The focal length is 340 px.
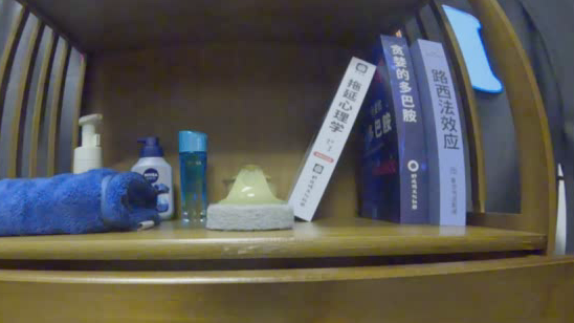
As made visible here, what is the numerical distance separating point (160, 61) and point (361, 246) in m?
0.542

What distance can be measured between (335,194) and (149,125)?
33.6 centimetres

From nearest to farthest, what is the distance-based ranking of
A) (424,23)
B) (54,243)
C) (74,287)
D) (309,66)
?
(74,287), (54,243), (424,23), (309,66)

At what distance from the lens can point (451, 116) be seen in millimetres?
357

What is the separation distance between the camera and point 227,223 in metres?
0.257

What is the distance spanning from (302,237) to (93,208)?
170 millimetres

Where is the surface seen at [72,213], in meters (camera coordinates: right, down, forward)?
(-0.173, 0.038, 0.238)

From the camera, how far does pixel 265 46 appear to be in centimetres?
61.3

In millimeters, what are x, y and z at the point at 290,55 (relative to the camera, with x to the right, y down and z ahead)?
(12, -232, 617)

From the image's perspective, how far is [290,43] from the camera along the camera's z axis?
0.622m

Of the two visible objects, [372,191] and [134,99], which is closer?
[372,191]

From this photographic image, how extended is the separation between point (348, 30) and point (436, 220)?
409mm

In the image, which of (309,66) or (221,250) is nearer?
(221,250)

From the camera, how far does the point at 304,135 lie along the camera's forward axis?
58.7cm

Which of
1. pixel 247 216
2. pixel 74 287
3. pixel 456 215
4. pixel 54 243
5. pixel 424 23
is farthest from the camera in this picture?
pixel 424 23

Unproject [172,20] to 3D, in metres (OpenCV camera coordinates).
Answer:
(-0.170, -0.280, 0.500)

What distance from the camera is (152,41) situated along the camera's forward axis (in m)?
0.563

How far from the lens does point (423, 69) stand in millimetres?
374

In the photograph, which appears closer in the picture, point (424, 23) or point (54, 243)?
point (54, 243)

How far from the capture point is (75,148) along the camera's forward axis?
477 mm

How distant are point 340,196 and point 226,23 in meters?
0.382

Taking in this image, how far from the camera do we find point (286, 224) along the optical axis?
0.268m

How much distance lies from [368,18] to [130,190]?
47.5 centimetres
